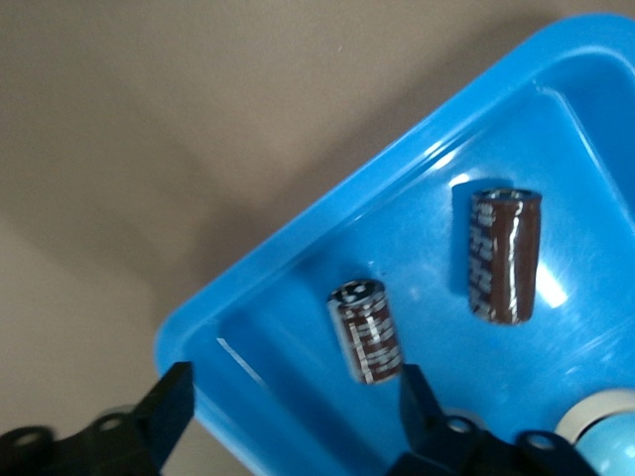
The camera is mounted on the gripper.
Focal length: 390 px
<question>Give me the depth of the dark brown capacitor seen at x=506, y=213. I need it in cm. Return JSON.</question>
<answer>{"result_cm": 16.7}</answer>
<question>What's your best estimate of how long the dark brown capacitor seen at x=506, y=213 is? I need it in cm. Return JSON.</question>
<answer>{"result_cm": 6.4}</answer>
